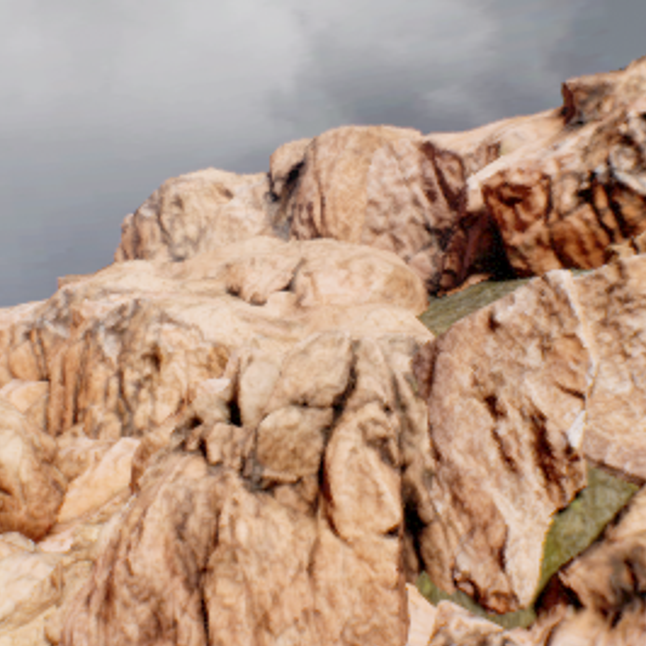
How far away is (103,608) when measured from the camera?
23821mm

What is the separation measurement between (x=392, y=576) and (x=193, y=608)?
6150 mm

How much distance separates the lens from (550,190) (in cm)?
7767

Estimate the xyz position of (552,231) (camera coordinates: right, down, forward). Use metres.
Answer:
(22.31, -9.21, 76.84)

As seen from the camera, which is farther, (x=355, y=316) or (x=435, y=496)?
(x=355, y=316)

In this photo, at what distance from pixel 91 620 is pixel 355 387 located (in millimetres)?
10699

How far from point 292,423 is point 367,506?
354 cm

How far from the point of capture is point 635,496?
64.8ft

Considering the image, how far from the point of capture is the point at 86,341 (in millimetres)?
74712

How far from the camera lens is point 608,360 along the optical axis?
22.9 m

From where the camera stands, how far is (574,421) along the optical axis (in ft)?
67.2

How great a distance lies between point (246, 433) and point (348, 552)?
5622 millimetres

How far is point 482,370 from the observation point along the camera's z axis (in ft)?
75.4

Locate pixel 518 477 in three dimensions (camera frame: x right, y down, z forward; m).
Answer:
(5.10, 3.96, 21.31)

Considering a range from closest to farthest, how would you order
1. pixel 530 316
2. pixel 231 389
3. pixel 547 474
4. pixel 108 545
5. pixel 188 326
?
pixel 547 474 < pixel 530 316 < pixel 108 545 < pixel 231 389 < pixel 188 326

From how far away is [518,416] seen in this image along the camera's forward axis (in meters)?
21.6

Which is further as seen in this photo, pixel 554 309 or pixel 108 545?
pixel 108 545

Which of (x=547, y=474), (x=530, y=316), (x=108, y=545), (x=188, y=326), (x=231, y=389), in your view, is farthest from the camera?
(x=188, y=326)

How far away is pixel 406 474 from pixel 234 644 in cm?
644

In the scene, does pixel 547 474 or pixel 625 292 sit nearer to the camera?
pixel 547 474

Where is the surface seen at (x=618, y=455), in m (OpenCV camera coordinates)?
(7.68, 3.36, 21.28)

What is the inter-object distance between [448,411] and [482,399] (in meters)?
1.08

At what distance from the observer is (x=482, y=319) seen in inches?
920
